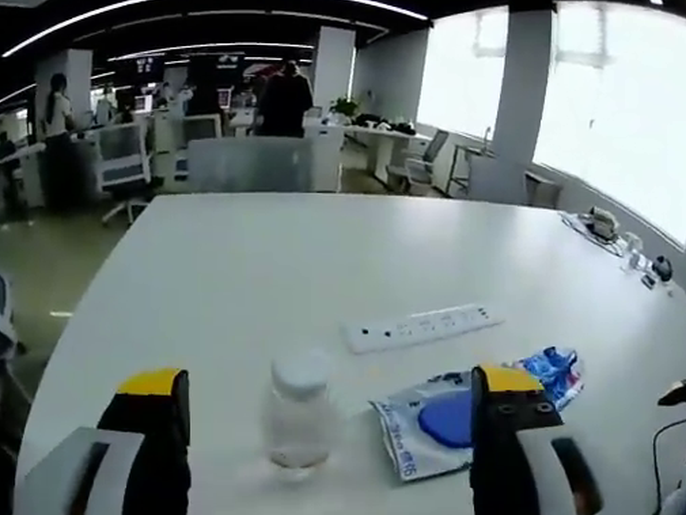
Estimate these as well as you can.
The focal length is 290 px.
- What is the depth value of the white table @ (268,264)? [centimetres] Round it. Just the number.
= 52
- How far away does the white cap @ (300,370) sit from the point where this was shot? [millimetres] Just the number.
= 133
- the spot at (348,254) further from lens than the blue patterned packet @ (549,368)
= Yes.
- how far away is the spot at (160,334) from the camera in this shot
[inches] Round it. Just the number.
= 13
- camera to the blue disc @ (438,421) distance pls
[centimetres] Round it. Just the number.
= 27
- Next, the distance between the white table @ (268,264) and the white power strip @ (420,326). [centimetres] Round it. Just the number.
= 29
